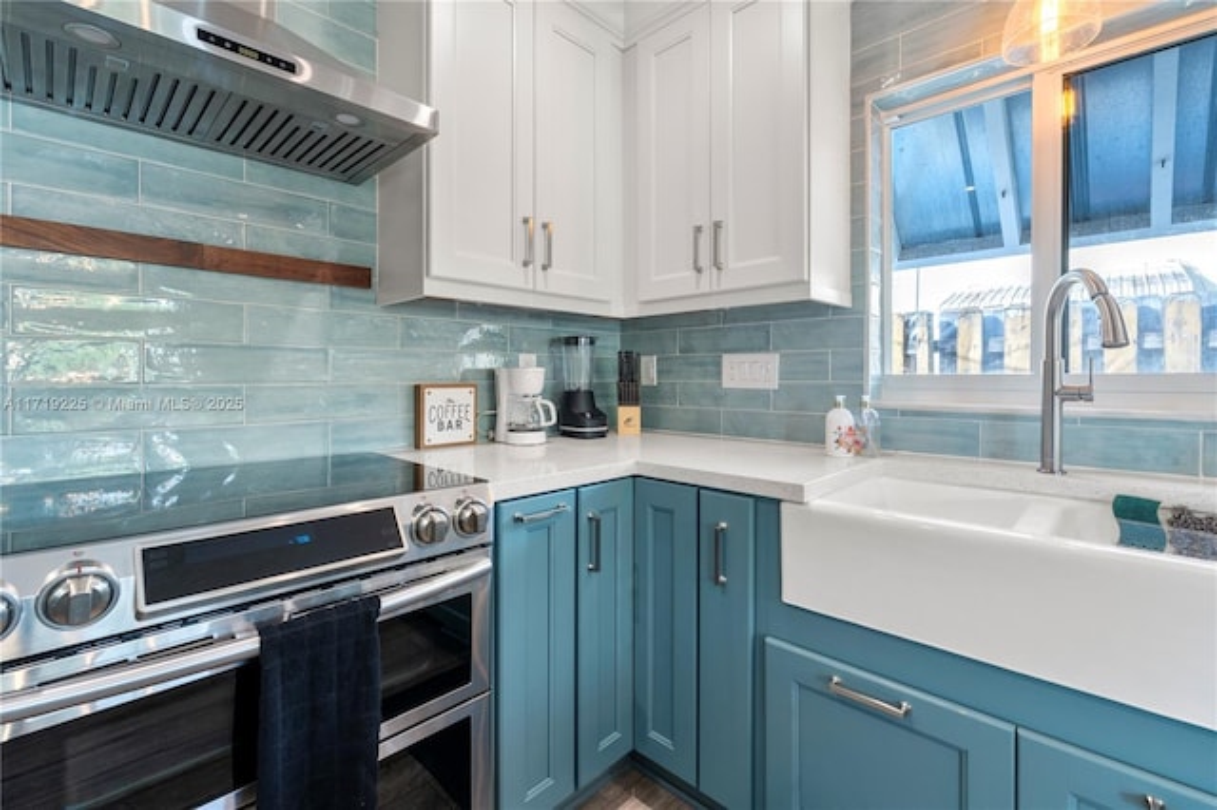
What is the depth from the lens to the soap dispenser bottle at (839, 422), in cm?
161.4
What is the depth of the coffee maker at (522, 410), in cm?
182.3
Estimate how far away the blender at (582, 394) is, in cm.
206.2
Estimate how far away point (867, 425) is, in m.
1.639
